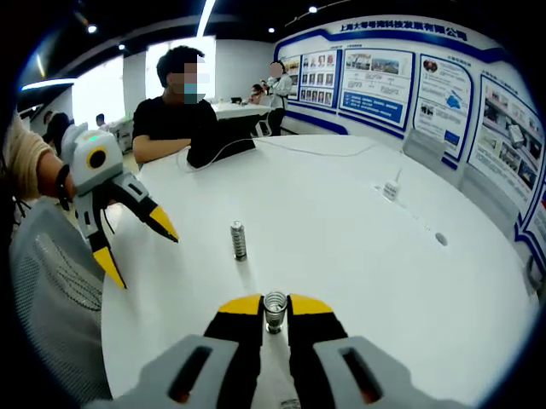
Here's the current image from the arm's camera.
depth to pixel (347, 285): 19.6 centimetres
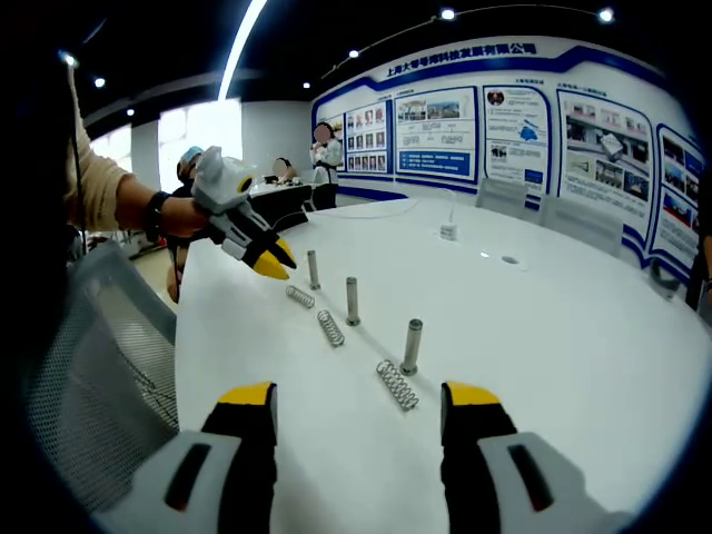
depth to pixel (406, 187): 278.2 centimetres
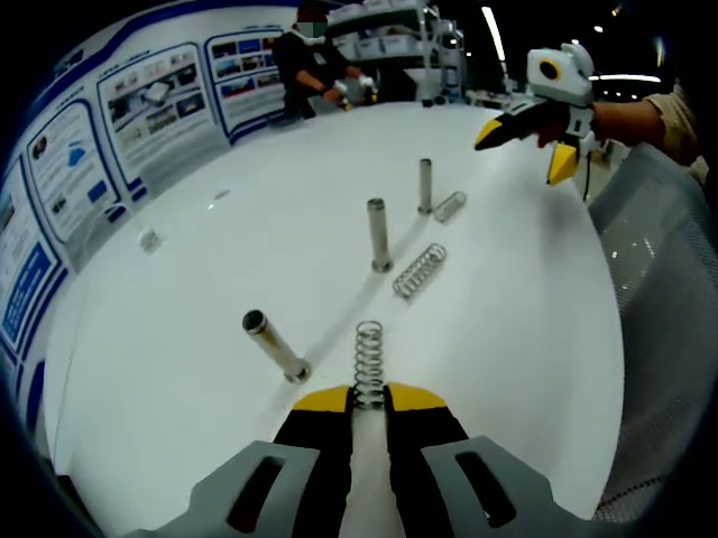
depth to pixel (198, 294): 19.5 centimetres
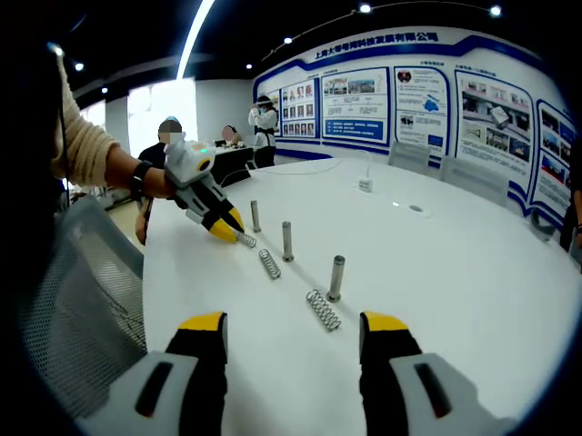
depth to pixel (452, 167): 72.4 centimetres
